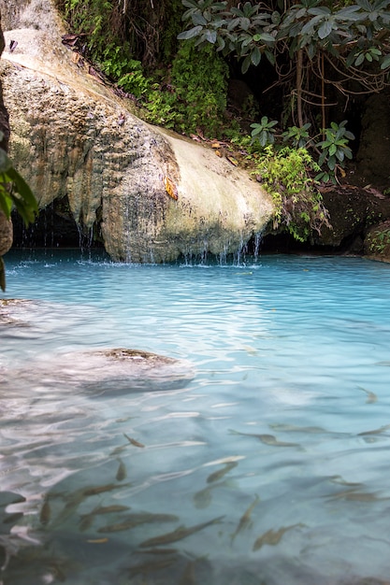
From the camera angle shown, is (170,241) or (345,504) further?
(170,241)

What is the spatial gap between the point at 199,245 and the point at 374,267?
278cm

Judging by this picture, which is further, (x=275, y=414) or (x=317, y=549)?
(x=275, y=414)

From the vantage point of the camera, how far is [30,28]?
11.1 meters

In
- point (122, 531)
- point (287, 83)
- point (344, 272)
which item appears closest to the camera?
point (122, 531)

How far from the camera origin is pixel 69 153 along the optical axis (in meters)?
9.30

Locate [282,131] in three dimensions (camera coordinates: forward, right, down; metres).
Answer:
(12.98, 1.84, -3.37)

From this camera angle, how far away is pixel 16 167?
9.04m

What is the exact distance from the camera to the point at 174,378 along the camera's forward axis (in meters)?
3.41

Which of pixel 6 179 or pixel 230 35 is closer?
pixel 6 179

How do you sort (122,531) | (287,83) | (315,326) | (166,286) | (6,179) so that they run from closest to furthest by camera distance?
(6,179) < (122,531) < (315,326) < (166,286) < (287,83)

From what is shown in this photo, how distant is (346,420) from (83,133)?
744 centimetres

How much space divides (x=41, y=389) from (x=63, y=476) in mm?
1045

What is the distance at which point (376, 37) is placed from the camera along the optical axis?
10.2 m

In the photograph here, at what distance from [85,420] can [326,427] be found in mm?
1066

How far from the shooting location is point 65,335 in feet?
14.8

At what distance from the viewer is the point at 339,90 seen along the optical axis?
1241 cm

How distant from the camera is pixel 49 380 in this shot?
3.33m

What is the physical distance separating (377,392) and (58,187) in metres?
7.22

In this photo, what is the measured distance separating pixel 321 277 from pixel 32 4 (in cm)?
747

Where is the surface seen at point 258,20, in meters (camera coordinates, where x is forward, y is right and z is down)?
(9.94, 1.02, -4.36)

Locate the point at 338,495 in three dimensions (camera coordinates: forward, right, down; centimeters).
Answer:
(211, 49, 69)

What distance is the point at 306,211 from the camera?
35.6ft
